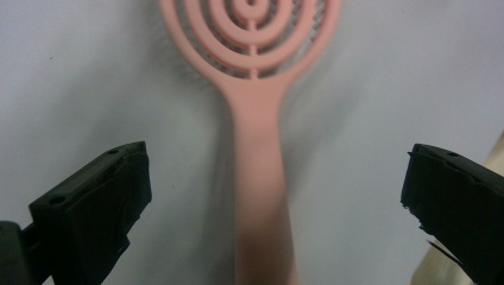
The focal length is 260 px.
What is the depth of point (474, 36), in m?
0.155
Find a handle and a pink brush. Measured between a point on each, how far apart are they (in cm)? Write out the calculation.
Handle: at (265, 261), depth ≈ 10.9 cm
Pink brush: at (251, 42), depth ≈ 10.4 cm
Gap across the image ≈ 9.2 cm
Depth gap = 10.9 − 10.4 = 0.5 cm
Total distance = √(gap across the image² + depth gap²) = √(9.2² + 0.5²) = 9.2 cm
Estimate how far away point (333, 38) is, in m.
0.142
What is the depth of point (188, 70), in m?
0.132
